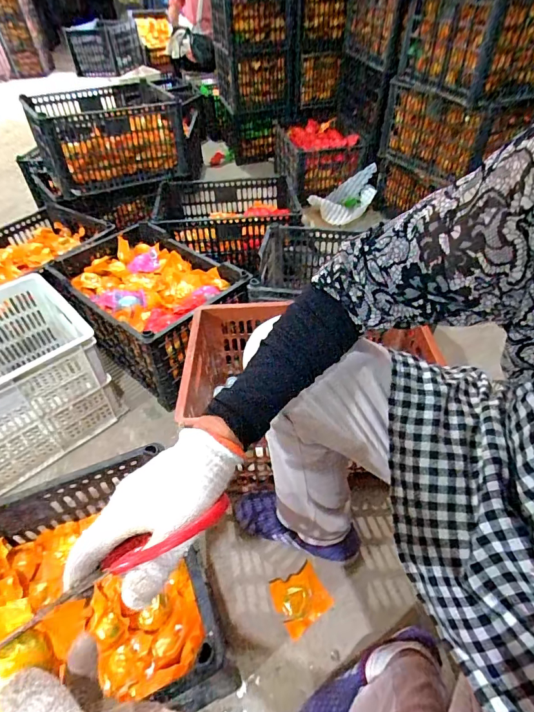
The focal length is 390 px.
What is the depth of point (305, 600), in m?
0.628
